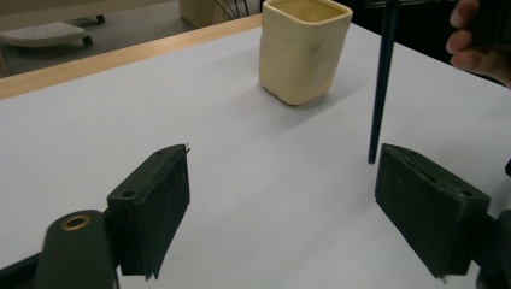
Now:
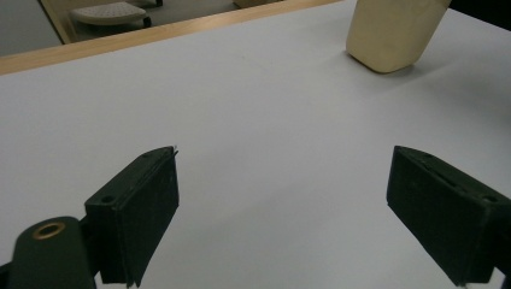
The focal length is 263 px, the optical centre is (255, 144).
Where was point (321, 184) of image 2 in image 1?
[216, 248]
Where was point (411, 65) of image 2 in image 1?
[325, 93]
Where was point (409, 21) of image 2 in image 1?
[307, 57]
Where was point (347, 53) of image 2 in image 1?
[261, 86]
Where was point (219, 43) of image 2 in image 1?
[128, 83]
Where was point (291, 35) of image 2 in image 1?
[207, 67]
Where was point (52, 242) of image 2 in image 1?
on the gripper
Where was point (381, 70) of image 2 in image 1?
[293, 102]
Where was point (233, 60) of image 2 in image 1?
[140, 102]
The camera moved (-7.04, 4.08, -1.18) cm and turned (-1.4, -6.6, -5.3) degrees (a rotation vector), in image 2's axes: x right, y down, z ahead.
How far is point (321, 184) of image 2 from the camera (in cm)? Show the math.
In image 1: (216, 248)
Lens distortion: small
Without the rotation = (216, 248) rotated by (1.4, 6.6, 5.3) degrees = (238, 237)
Parallax in x = 238 - 321 = -83 px
Pixels from centre = 238 - 255 = -17 px
Depth = (focal length · move right - pixels from centre · move ahead) / parallax = (263 · (-7.04) - (-17) · (-1.18)) / (-83) = (-1851.52 - 20.06) / (-83) = -1871.58 / (-83) = 22.5 cm
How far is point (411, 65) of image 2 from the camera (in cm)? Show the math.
In image 1: (325, 93)
Lens distortion: small
Without the rotation = (325, 93) rotated by (1.4, 6.6, 5.3) degrees = (364, 93)
Parallax in x = 364 - 411 = -47 px
Pixels from centre = 364 - 255 = 109 px
Depth = (focal length · move right - pixels from centre · move ahead) / parallax = (263 · (-7.04) - 109 · (-1.18)) / (-47) = (-1851.52 - (-128.62)) / (-47) = -1722.9 / (-47) = 36.7 cm
